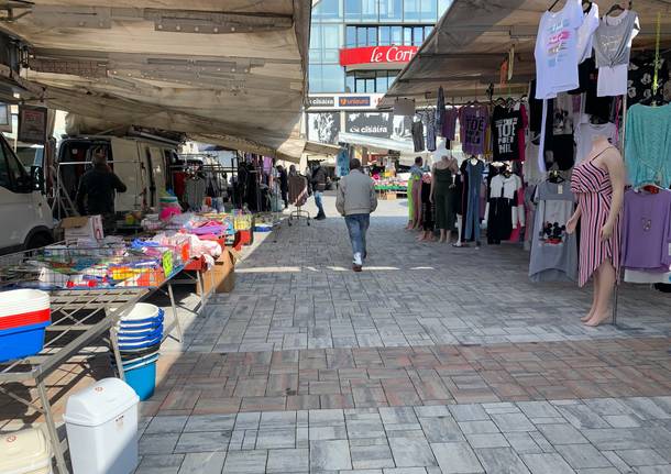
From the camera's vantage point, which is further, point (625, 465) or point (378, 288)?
point (378, 288)

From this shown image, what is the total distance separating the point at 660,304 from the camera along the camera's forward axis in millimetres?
6008

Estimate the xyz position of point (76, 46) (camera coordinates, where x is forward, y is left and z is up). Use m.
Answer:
(5.85, 2.80, 2.06)

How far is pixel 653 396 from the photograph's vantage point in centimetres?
364

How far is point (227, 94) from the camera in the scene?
8.02 meters

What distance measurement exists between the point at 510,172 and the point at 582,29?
4.68 metres

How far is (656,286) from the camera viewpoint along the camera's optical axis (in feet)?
21.6

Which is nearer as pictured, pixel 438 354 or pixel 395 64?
pixel 438 354

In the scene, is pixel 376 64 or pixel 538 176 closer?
pixel 538 176

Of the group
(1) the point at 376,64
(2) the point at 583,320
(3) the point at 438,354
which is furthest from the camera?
(1) the point at 376,64

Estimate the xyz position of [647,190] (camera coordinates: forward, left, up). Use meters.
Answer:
(5.30, -3.06, 0.45)

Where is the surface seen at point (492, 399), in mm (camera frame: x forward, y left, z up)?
(3631, -1051, -1092)

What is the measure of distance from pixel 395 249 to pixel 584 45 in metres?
6.19

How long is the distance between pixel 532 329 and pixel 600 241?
3.40 ft

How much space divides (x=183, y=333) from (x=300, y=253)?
16.2 feet

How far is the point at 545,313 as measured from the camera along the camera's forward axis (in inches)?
223

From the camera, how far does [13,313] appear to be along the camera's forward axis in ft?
7.82

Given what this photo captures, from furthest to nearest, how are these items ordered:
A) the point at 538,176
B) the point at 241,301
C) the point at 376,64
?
the point at 376,64
the point at 538,176
the point at 241,301

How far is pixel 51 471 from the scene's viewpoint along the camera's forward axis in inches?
92.4

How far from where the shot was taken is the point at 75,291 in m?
3.87

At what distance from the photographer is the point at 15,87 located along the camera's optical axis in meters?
6.12

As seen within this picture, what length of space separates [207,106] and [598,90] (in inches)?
241

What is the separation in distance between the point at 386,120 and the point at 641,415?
40.7 m
